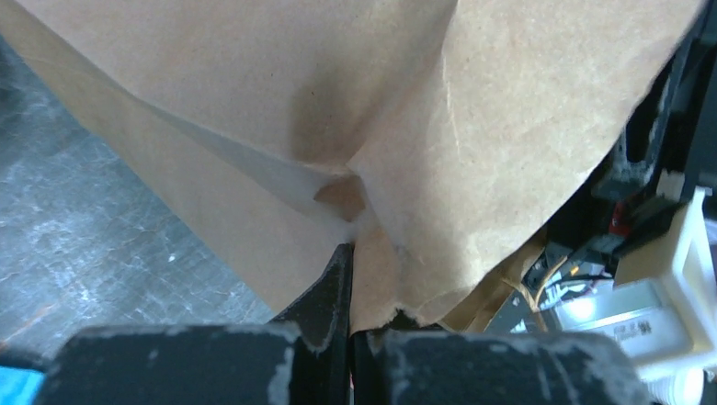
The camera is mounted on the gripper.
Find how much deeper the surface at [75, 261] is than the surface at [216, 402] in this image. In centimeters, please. 25.2 cm
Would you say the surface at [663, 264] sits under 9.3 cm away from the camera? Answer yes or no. no
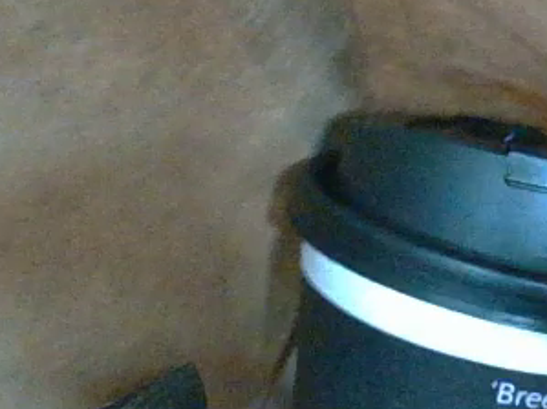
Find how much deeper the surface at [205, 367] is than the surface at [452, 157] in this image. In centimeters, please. 4.7 cm
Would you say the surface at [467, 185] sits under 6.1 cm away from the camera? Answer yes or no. no
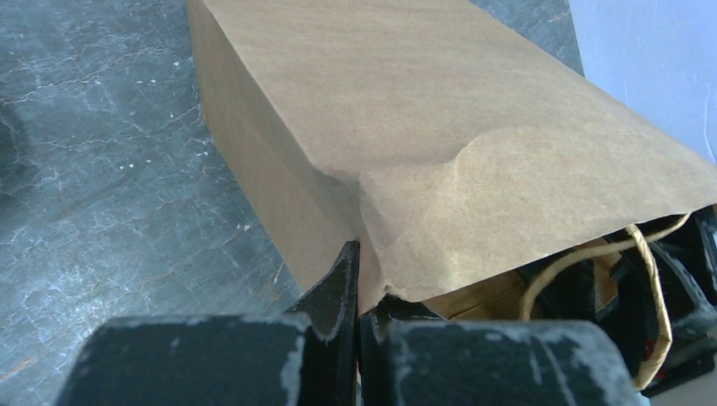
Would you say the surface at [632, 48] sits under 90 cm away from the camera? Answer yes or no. yes
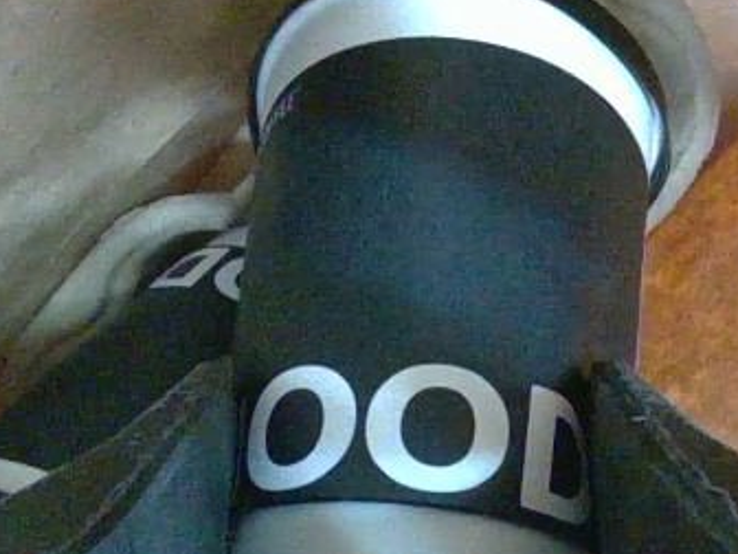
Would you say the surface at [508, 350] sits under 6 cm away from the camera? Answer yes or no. no
